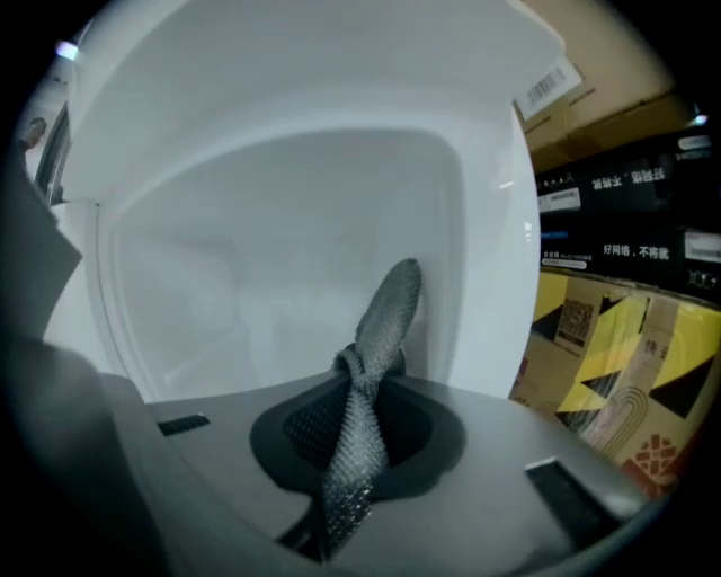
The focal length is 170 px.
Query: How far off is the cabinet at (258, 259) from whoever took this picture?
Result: 210 millimeters from the camera.
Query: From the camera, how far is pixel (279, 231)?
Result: Looks like 203 millimeters.
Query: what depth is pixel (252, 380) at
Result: The depth is 216 millimeters.
